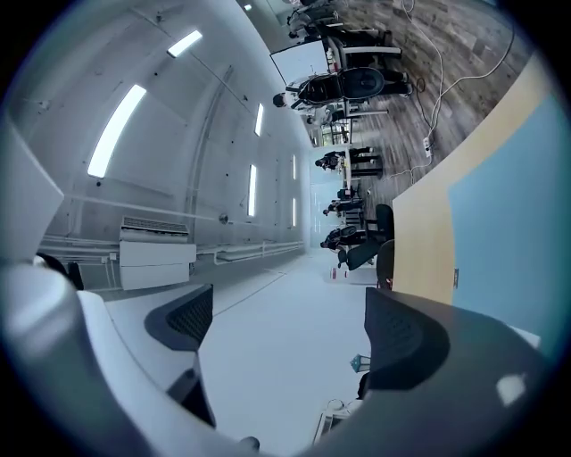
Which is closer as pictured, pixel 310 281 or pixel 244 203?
pixel 310 281

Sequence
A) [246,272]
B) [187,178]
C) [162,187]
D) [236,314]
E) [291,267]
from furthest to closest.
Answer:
[291,267] > [246,272] > [187,178] > [162,187] > [236,314]

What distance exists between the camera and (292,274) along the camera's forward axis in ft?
9.665

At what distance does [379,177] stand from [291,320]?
322.9 centimetres

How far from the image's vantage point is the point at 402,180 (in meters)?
1.597

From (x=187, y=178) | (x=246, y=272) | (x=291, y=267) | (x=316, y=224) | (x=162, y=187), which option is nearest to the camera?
(x=162, y=187)

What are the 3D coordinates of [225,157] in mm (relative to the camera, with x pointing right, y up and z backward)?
(-1617, 1774, -3192)

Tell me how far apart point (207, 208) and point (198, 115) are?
2062 millimetres

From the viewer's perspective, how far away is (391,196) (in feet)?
6.874

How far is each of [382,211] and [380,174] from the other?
1.590m

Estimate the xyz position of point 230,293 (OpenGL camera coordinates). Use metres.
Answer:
(-0.823, -1.020, -1.789)

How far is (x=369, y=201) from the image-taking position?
3.641m

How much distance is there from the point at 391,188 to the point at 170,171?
3893mm

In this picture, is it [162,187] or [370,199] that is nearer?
[162,187]

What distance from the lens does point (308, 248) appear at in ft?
19.161

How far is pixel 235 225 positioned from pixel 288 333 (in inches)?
120.84

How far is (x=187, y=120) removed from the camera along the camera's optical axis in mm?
1918

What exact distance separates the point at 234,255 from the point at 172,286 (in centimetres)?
114.4

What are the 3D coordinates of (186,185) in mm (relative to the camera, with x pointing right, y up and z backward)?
(-1803, 705, -2053)

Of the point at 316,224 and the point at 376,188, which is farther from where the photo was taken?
the point at 316,224

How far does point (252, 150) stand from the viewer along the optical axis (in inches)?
170.15

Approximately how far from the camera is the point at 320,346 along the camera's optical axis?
80.9cm

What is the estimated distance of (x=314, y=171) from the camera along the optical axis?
596.2 cm
